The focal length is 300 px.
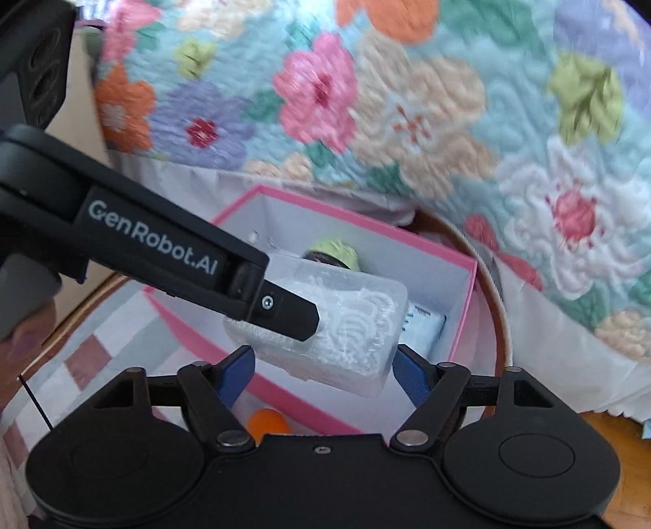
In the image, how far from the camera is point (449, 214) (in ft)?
0.988

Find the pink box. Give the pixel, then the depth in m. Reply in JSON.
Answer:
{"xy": [366, 220], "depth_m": 0.331}

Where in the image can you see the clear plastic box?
(350, 326)

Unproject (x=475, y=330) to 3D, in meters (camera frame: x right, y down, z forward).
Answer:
(0.176, 0.058, 0.317)

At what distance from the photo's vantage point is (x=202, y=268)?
0.072 metres

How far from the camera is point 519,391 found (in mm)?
74

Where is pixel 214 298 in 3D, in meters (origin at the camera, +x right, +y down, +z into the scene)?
(-0.028, 0.005, 0.075)

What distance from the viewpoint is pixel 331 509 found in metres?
0.039

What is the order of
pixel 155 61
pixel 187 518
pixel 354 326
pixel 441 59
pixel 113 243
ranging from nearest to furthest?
pixel 187 518
pixel 113 243
pixel 354 326
pixel 441 59
pixel 155 61

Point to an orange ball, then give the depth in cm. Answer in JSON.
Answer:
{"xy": [269, 423], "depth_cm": 26.4}

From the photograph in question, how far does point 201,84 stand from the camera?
324 millimetres

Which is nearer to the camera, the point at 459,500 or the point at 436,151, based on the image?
the point at 459,500

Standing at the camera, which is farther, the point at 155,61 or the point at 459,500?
the point at 155,61

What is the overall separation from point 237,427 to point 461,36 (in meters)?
0.258

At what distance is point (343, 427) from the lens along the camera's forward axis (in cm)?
20.2

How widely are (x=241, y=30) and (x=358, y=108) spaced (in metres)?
0.217

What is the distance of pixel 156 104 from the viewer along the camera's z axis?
336 millimetres

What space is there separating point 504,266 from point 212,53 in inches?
17.35

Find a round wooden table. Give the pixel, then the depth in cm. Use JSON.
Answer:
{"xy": [501, 318], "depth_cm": 28.2}

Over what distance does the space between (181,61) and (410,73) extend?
305mm

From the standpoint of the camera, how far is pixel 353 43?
0.221m
